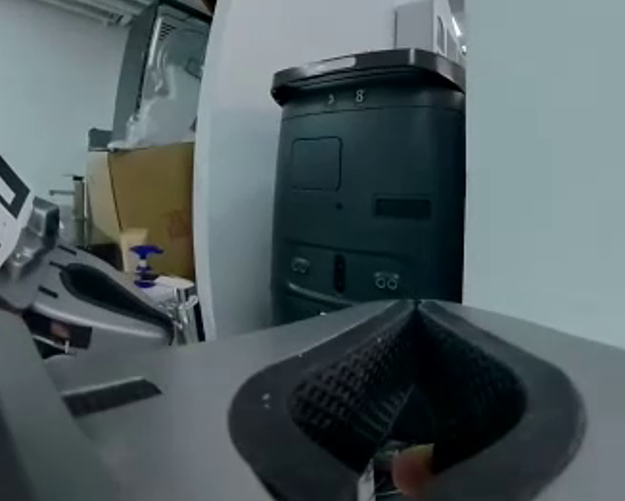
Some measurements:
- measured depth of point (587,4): 9.1 cm.
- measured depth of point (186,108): 157.7 cm.
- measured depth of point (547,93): 13.4 cm.
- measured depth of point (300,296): 79.6 cm.
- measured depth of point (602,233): 13.4 cm.
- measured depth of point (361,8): 117.1 cm.
